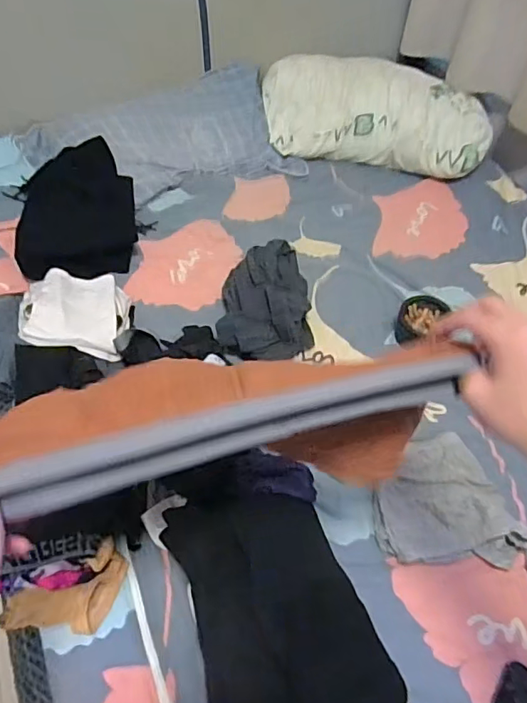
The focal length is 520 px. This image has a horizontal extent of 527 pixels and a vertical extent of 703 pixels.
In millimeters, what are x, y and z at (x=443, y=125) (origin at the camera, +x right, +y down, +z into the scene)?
(429, -540, 1236)

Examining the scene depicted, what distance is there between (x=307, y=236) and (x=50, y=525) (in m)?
0.772

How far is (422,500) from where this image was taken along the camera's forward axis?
761mm

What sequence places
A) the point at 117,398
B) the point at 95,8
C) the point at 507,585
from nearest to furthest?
the point at 117,398
the point at 507,585
the point at 95,8

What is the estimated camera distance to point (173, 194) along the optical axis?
45.82 inches

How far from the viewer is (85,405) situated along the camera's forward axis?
1.424 feet

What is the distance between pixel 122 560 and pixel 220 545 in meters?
0.156

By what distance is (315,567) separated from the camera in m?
0.612

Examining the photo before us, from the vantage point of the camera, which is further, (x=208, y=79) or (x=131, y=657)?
(x=208, y=79)

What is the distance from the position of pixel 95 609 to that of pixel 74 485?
12.88 inches

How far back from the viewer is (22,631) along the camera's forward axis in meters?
0.670

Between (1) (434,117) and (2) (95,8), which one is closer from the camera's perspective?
(2) (95,8)

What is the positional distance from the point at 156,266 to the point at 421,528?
674 millimetres

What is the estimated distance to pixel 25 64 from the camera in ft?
3.709

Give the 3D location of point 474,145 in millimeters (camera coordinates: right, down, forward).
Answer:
(500, -486, 1224)

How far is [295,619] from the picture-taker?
0.575m

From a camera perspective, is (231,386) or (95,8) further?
(95,8)

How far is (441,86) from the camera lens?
1.255 metres

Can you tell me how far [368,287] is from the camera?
1062 millimetres

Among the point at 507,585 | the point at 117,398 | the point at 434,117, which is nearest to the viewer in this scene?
the point at 117,398

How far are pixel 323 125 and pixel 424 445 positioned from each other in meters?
0.841

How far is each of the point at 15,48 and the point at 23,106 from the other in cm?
11.3

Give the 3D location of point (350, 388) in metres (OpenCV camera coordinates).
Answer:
(0.075, 0.032, 0.446)
